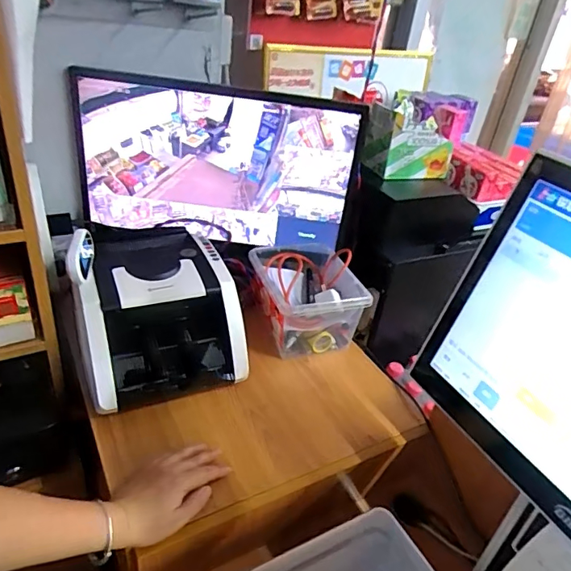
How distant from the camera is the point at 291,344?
822 millimetres

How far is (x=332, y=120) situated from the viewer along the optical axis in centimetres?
83.4

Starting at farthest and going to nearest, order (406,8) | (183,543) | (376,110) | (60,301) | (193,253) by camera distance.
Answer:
(406,8) > (376,110) > (60,301) > (193,253) > (183,543)

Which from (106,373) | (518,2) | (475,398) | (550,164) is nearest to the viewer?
(550,164)

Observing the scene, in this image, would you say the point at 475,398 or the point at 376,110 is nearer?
the point at 475,398

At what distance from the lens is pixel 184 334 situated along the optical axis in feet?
2.355

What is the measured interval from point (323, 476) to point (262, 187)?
516 millimetres

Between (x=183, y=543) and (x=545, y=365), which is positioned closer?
(x=545, y=365)

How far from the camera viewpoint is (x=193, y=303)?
0.723m

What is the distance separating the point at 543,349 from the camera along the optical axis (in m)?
0.394

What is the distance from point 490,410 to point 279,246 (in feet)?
1.858

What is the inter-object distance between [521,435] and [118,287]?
551mm

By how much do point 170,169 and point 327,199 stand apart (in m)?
0.296

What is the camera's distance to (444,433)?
0.708 metres

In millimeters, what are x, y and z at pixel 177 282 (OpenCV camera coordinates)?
(-161, -4, 722)

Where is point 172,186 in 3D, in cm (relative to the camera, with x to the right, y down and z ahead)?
(-21.2, -18.5, 90.5)

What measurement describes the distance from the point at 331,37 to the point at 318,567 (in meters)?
1.124

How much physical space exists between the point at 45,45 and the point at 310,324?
61.4 cm

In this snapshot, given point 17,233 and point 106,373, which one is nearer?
point 17,233

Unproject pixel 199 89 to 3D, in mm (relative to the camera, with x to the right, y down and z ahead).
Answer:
(-150, -342, 846)

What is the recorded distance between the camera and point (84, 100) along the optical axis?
2.753 ft

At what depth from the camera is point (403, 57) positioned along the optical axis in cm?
130.1

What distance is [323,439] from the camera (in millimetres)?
689
